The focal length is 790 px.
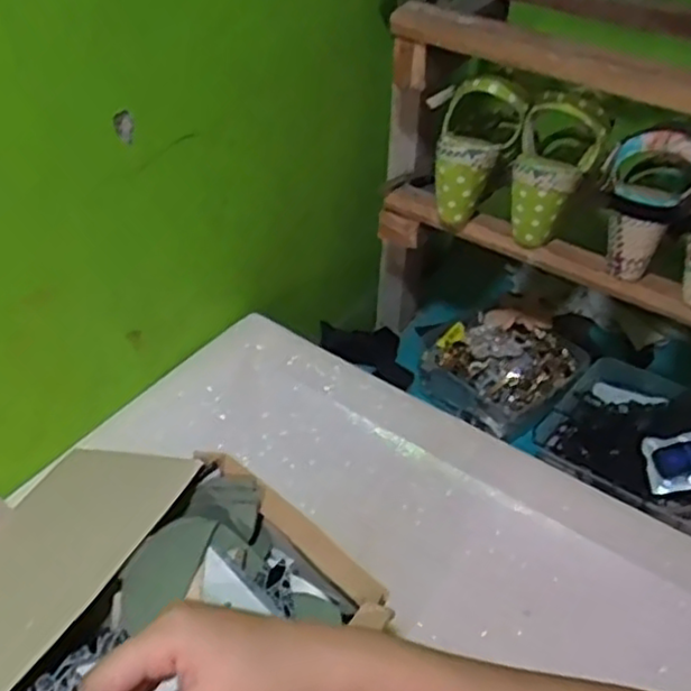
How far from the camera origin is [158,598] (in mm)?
531

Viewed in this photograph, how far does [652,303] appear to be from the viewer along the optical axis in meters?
0.756

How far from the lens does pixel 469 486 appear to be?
70.3 cm

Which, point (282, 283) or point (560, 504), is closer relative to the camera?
point (560, 504)

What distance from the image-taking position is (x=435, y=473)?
2.350 feet

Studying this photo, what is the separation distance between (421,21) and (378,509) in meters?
0.453

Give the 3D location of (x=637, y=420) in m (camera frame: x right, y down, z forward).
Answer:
(0.315, 0.081, 0.859)

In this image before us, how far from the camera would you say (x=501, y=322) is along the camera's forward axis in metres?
0.977

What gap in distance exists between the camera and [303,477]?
715mm

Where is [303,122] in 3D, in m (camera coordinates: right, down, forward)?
(-0.048, -0.252, 0.900)

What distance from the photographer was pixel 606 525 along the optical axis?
2.174ft

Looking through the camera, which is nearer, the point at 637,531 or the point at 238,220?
the point at 637,531

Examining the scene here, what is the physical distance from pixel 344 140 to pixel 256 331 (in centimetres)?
26.2

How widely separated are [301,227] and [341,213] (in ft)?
0.205

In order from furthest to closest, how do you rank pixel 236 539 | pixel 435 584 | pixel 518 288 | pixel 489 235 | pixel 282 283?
pixel 518 288 > pixel 282 283 > pixel 489 235 > pixel 435 584 > pixel 236 539

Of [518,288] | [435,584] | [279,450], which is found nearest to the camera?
[435,584]

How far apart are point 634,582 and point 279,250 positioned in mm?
537

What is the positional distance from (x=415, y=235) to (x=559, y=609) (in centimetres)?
42.1

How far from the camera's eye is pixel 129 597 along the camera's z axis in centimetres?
52.7

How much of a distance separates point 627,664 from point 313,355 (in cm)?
40.1

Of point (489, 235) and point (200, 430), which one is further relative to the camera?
point (489, 235)

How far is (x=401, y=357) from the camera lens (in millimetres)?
1009

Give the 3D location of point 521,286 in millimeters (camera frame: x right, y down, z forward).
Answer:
(253, -85, 1149)
